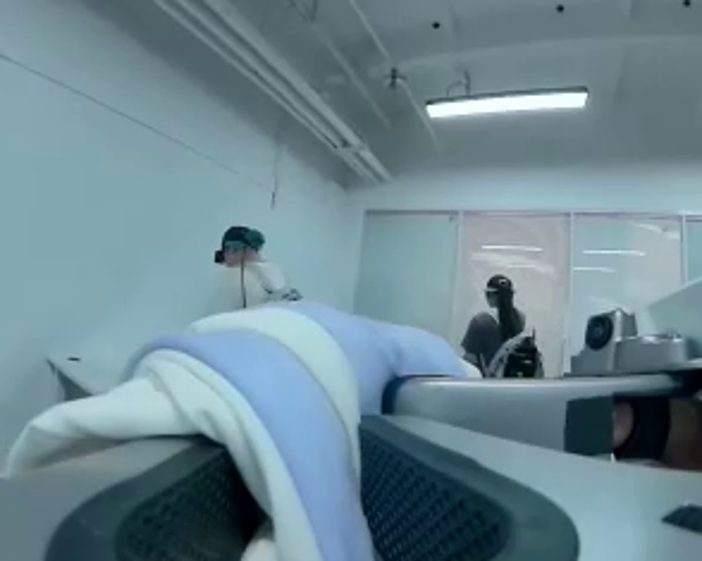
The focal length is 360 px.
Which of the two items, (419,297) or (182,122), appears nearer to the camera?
(182,122)

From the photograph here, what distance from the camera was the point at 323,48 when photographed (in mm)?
2951

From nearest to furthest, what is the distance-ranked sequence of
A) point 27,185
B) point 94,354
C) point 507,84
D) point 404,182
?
point 27,185, point 94,354, point 507,84, point 404,182

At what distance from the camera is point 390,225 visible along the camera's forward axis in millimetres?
3799

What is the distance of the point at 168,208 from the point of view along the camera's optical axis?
196.3 centimetres

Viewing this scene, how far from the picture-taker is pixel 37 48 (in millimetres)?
1099

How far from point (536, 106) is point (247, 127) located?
2121mm

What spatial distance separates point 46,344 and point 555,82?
4.289 metres

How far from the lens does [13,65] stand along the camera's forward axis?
40.16 inches

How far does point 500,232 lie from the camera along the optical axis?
3342 millimetres

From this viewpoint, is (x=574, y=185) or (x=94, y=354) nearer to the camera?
(x=94, y=354)

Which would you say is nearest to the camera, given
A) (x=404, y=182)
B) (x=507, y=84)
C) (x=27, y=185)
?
(x=27, y=185)

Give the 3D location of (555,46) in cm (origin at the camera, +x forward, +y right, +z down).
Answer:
(233.4, 165.0, -175.8)

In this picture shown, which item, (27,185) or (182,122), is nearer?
(27,185)

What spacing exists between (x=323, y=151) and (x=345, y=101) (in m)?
0.564

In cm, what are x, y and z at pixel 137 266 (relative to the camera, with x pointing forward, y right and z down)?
(182.1, -120.2, -6.3)

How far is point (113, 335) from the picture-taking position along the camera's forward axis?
5.649 ft

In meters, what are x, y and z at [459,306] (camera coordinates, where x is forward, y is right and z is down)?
(3.419, 1.029, 0.256)

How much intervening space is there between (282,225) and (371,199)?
1315 millimetres

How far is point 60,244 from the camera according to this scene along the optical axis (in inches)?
55.28

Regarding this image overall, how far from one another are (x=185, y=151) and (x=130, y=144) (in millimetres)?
399

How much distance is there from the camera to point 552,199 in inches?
124.58

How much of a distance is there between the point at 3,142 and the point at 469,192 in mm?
3636
